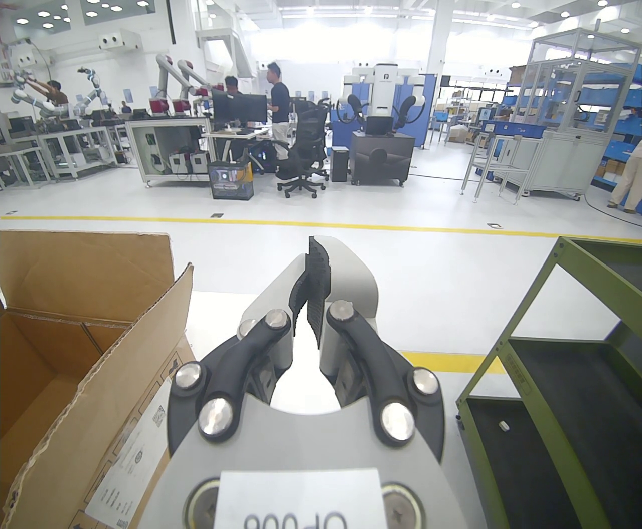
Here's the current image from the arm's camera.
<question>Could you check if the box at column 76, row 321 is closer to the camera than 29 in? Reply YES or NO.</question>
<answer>YES</answer>
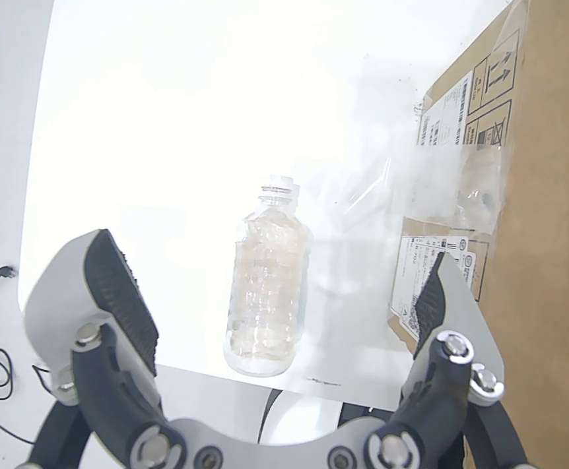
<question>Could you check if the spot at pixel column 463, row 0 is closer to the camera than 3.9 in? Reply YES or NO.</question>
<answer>NO</answer>
